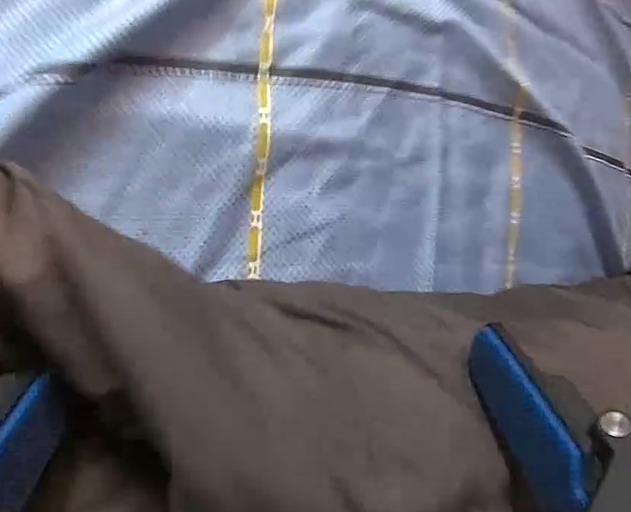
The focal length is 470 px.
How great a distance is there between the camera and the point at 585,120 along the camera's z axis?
272 mm

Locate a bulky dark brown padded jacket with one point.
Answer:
(206,395)

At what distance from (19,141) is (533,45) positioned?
281 mm

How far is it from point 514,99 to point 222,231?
0.182 m

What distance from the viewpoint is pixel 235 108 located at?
17.1cm

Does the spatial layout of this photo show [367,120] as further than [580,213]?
No

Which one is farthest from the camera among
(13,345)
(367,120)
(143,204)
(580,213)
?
(580,213)

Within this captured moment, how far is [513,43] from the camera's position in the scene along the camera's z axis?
236mm

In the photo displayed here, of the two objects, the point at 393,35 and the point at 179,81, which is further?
the point at 393,35

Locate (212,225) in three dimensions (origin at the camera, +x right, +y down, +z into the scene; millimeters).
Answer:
(-39, -11, 171)

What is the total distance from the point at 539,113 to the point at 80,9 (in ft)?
0.824

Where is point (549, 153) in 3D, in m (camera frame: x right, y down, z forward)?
(0.145, -0.059, 0.255)

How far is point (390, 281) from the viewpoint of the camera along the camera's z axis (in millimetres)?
207

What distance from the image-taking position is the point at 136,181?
0.515 ft

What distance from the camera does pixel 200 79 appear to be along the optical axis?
0.164m

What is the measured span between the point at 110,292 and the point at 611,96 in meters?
0.363

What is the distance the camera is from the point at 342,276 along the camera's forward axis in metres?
0.195

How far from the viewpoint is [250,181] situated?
176mm
